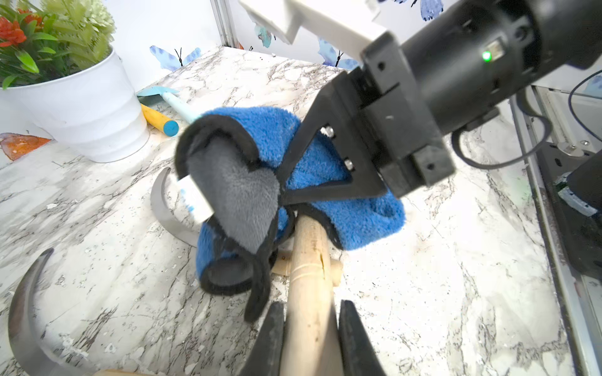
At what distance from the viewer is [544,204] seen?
25.8cm

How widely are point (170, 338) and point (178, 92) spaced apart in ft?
1.279

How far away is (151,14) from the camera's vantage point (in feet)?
1.486

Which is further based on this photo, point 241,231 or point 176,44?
point 176,44

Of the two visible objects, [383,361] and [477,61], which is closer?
[477,61]

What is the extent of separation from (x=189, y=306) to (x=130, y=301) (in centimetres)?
5.8

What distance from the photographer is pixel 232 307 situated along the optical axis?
196mm

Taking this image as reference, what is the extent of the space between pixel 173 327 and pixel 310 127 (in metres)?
0.202

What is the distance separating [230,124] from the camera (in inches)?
4.19

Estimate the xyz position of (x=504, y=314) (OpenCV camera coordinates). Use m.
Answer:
(0.181, 0.104, 0.191)

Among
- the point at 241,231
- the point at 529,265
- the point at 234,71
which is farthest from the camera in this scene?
the point at 234,71

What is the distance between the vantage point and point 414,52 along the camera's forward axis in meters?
0.094

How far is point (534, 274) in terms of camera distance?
211 millimetres

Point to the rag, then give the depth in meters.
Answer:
(355, 218), 0.131 meters

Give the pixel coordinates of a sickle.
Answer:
(308,260)

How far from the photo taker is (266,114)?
0.120m

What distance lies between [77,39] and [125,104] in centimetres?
7.2

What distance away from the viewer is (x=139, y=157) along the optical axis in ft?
1.056

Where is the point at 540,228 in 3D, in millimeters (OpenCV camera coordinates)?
(271, 39, 242)
